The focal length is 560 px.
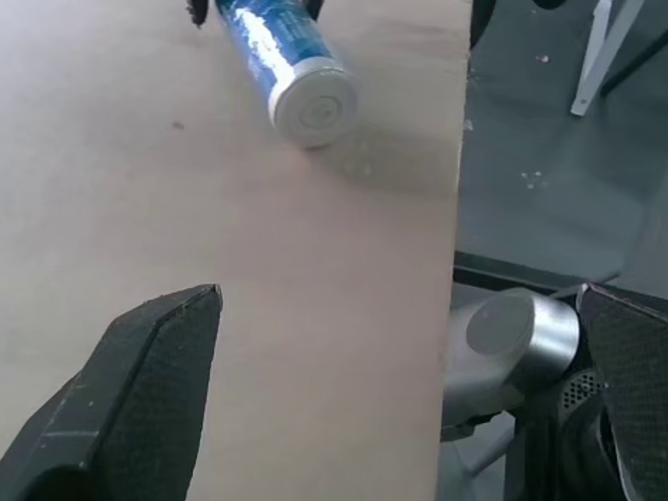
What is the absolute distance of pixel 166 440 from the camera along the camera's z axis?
74mm

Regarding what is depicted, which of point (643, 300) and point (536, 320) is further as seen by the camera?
point (536, 320)

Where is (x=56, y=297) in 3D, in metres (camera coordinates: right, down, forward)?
(-0.122, 0.021, 0.247)

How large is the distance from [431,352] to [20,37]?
0.33 m

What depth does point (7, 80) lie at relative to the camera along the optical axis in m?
0.34

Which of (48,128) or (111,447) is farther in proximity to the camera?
(48,128)

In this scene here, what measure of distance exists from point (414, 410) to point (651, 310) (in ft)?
0.57

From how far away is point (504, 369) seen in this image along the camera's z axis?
29.3cm

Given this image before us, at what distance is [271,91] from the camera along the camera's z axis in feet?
0.99

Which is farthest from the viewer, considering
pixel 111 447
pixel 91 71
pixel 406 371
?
pixel 91 71

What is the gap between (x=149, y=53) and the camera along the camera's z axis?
368mm

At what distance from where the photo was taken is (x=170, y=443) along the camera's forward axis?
75 millimetres

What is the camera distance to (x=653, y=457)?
0.244 ft

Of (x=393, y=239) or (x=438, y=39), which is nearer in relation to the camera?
(x=393, y=239)

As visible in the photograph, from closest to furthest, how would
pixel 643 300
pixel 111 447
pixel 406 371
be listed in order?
pixel 111 447
pixel 643 300
pixel 406 371

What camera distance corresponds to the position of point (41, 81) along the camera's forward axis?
13.57 inches

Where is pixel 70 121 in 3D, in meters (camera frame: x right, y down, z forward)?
(-0.150, -0.073, 0.323)

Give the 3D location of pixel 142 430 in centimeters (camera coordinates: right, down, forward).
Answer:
(-2.3, 2.2, 6.7)

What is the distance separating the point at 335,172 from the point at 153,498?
251 millimetres

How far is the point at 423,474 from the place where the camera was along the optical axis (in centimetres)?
22.3

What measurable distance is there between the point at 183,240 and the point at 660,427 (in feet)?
0.77

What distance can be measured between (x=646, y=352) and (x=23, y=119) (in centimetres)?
34.0
